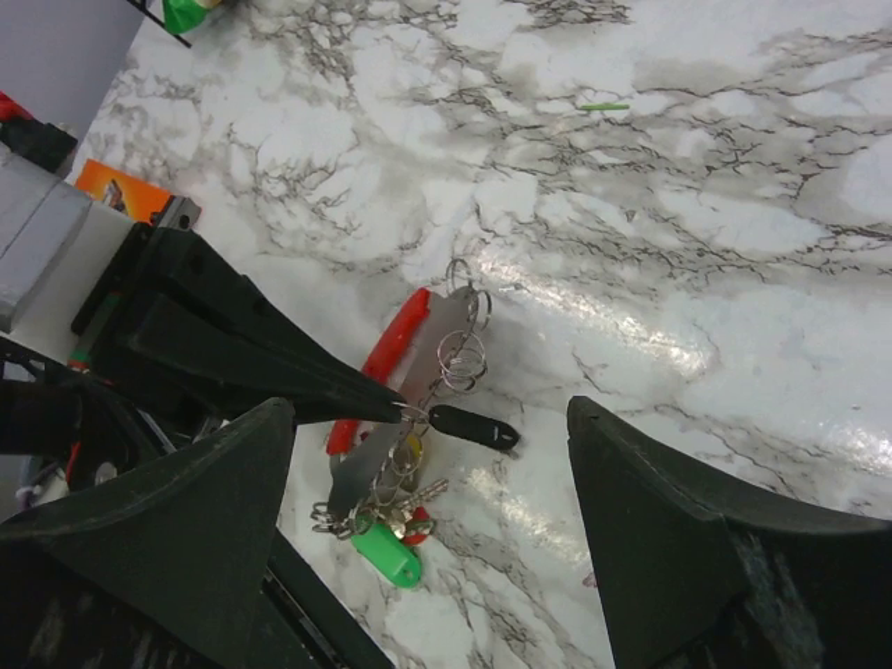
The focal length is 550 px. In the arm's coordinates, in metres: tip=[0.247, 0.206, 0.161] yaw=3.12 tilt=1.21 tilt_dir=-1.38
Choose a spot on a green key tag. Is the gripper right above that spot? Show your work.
Green key tag: pixel (379, 544)
Spot straight below the gripper: (581, 448)
Offset right in the picture ≈ -0.109 m
Offset up in the picture ≈ -0.047 m
Picture right, in the arm's axes = (cos(yaw), sin(yaw)) = (cos(3.12), sin(3.12)) = (-1.000, 0.022)
Picture up, in the arm's axes = (-sin(yaw), cos(yaw)) = (-0.022, -1.000)
Move = offset right × picture right + offset up × picture up = -0.109 × (-1.000, 0.022) + (-0.047) × (-0.022, -1.000) = (0.110, 0.045) m
New position = tip + move = (0.247, 0.206) + (0.110, 0.045) = (0.357, 0.251) m
Length of the move = √(0.110² + 0.045²) = 0.119 m
Lined up (within 0.02 m)? 0.119 ≥ 0.02, so no
